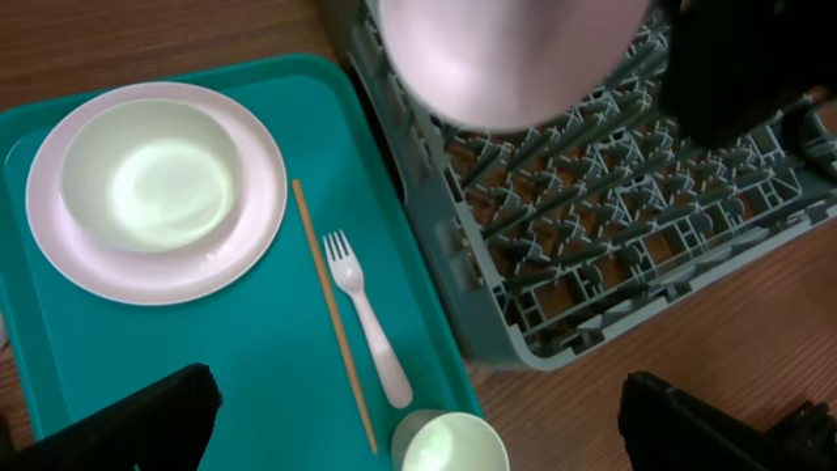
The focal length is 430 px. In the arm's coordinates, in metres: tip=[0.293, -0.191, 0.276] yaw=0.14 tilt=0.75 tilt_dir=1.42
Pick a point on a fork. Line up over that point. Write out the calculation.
Fork: at (344, 263)
Going straight down, the gripper lands at: (332, 357)
Error right in the picture: about 0.005 m
Error up in the picture: about 0.078 m
Picture right, in the arm's axes = (cos(yaw), sin(yaw)) = (cos(0.14), sin(0.14)) = (0.990, 0.140)
Picture up, in the arm's axes = (-sin(yaw), cos(yaw)) = (-0.140, 0.990)
Move = error right * picture right + error up * picture up = 0.005 * (0.990, 0.140) + 0.078 * (-0.140, 0.990) = (-0.006, 0.078) m
Target = tip + move = (0.293, -0.191) + (-0.006, 0.078) = (0.287, -0.113) m
Length of the move = sqrt((-0.006)^2 + 0.078^2) = 0.078 m
Lined up already (within 0.02 m)? 0.078 >= 0.02, so no
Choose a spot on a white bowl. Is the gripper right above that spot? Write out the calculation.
White bowl: at (152, 165)
Going straight down, the gripper lands at: (332, 357)
Error right in the picture: about -0.157 m
Error up in the picture: about 0.151 m
Picture right, in the arm's axes = (cos(yaw), sin(yaw)) = (cos(0.14), sin(0.14)) = (0.990, 0.140)
Picture up, in the arm's axes = (-sin(yaw), cos(yaw)) = (-0.140, 0.990)
Move = error right * picture right + error up * picture up = -0.157 * (0.990, 0.140) + 0.151 * (-0.140, 0.990) = (-0.177, 0.128) m
Target = tip + move = (0.293, -0.191) + (-0.177, 0.128) = (0.116, -0.063) m
Length of the move = sqrt((-0.177)^2 + 0.128^2) = 0.218 m
Lined up (within 0.02 m)? 0.218 >= 0.02, so no
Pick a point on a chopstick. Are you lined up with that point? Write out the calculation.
Chopstick: at (297, 185)
Going straight down, the gripper lands at: (332, 357)
Error right in the picture: about -0.040 m
Error up in the picture: about 0.147 m
Picture right, in the arm's axes = (cos(yaw), sin(yaw)) = (cos(0.14), sin(0.14)) = (0.990, 0.140)
Picture up, in the arm's axes = (-sin(yaw), cos(yaw)) = (-0.140, 0.990)
Move = error right * picture right + error up * picture up = -0.040 * (0.990, 0.140) + 0.147 * (-0.140, 0.990) = (-0.060, 0.140) m
Target = tip + move = (0.293, -0.191) + (-0.060, 0.140) = (0.233, -0.051) m
Length of the move = sqrt((-0.060)^2 + 0.140^2) = 0.152 m
Lined up (within 0.02 m)? 0.152 >= 0.02, so no
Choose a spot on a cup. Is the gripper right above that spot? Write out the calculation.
Cup: at (442, 440)
Going straight down, the gripper lands at: (332, 357)
Error right in the picture: about 0.073 m
Error up in the picture: about -0.054 m
Picture right, in the arm's axes = (cos(yaw), sin(yaw)) = (cos(0.14), sin(0.14)) = (0.990, 0.140)
Picture up, in the arm's axes = (-sin(yaw), cos(yaw)) = (-0.140, 0.990)
Move = error right * picture right + error up * picture up = 0.073 * (0.990, 0.140) + (-0.054) * (-0.140, 0.990) = (0.080, -0.043) m
Target = tip + move = (0.293, -0.191) + (0.080, -0.043) = (0.373, -0.234) m
Length of the move = sqrt(0.080^2 + (-0.043)^2) = 0.091 m
Lined up (within 0.02 m)? 0.091 >= 0.02, so no
